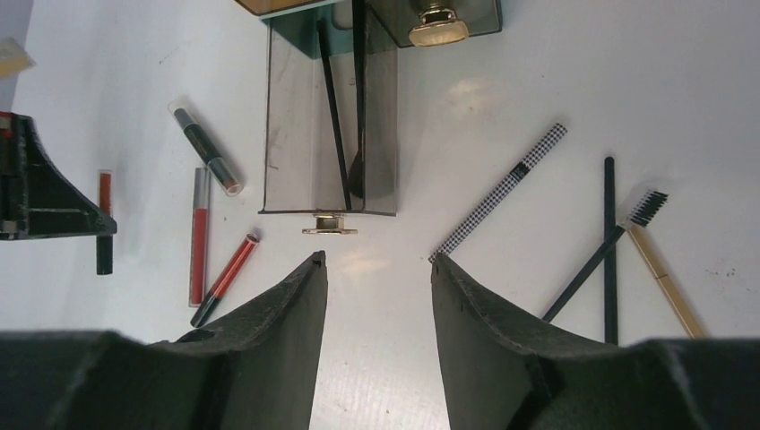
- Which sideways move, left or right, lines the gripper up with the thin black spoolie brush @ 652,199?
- right
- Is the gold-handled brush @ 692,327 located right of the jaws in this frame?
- yes
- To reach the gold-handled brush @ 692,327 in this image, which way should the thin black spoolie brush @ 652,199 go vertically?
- down
